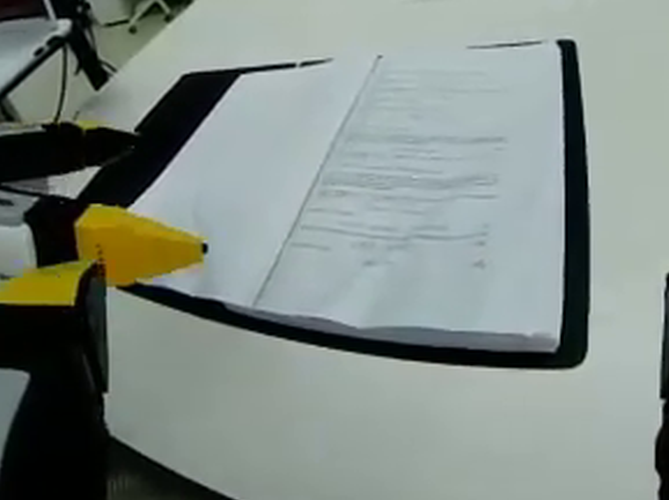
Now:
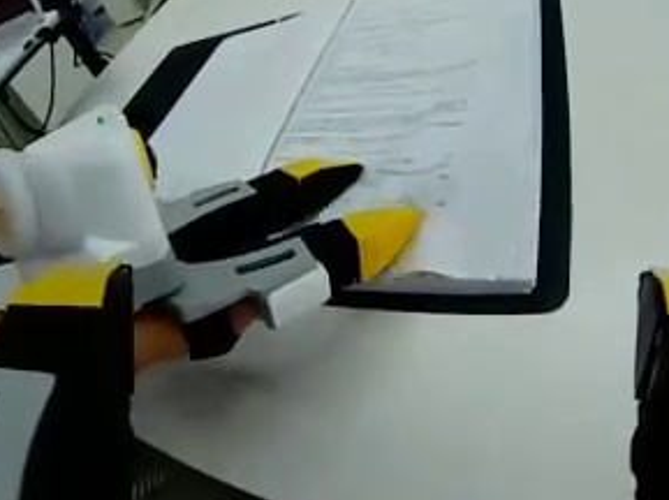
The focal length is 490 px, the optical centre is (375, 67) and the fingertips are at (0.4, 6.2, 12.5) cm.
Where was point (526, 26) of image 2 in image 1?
[550, 107]
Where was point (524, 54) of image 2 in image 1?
[549, 135]
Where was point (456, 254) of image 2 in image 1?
[488, 313]
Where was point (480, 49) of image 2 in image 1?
[508, 126]
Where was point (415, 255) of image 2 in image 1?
[449, 312]
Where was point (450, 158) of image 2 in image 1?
[484, 229]
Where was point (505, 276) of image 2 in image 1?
[536, 332]
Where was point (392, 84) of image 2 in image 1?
[423, 148]
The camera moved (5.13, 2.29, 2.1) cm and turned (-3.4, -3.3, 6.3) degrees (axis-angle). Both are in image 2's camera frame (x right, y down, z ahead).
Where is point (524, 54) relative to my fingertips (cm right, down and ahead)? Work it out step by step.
Same point in image 1: (549, 135)
Lens distortion: too large to triangulate
Depth ≈ 31.7 cm
Right of the camera ≈ 10.0 cm
Down from the camera ≈ -0.9 cm
Offset = (right, down, depth) - fingertips = (10.0, -0.9, 31.7) - (0.4, 6.2, 12.5) = (9.6, -7.1, 19.2) cm
Would the fingertips close on that exact spot? no
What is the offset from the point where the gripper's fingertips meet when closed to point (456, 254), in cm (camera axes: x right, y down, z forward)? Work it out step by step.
Same point in image 1: (488, 313)
Lens distortion: too large to triangulate
Depth ≈ 21.5 cm
Right of the camera ≈ 3.8 cm
Down from the camera ≈ 8.7 cm
Offset = (right, down, depth) - fingertips = (3.8, 8.7, 21.5) - (0.4, 6.2, 12.5) = (3.4, 2.5, 9.0) cm
Would the fingertips close on that exact spot? no
